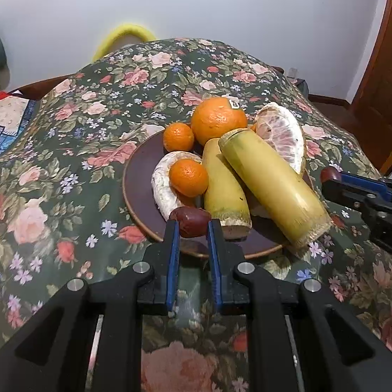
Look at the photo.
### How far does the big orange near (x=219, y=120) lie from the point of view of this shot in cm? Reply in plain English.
Estimated at 22.8 centimetres.

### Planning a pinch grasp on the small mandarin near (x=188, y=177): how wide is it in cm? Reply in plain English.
That'd be about 3.0 centimetres.

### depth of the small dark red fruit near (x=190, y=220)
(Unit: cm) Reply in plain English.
About 12.1 centimetres.

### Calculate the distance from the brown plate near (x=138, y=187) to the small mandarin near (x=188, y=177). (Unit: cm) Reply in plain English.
Estimated: 5.6 centimetres.

